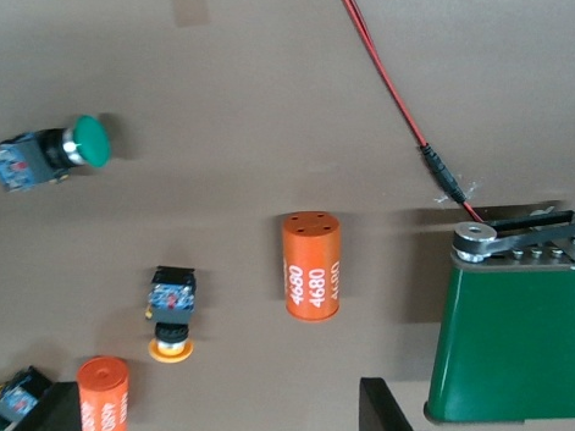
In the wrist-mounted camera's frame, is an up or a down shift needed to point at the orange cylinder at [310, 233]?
Direction: up.
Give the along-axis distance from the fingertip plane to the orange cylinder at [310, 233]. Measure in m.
Roughly 0.195 metres.
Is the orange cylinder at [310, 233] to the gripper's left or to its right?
Right, judging by the image.
